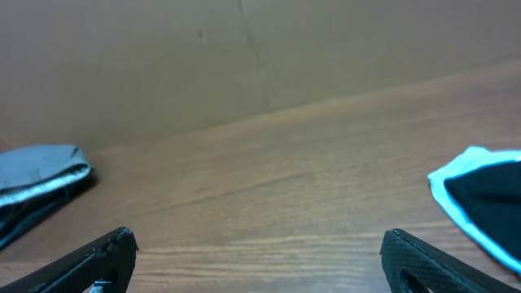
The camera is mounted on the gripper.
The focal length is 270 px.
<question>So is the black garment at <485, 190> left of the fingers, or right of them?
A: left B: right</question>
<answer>B</answer>
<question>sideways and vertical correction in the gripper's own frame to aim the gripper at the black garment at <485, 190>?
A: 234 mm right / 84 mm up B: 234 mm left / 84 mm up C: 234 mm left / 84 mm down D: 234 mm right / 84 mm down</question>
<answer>D</answer>
